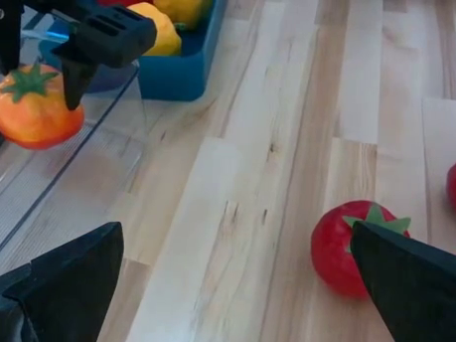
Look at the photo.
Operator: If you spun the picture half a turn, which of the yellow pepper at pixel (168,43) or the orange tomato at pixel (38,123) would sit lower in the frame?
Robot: the yellow pepper
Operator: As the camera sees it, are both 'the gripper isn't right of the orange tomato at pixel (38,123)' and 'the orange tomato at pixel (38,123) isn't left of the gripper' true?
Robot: no
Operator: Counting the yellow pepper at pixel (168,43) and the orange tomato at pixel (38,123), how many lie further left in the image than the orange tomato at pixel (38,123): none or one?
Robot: none
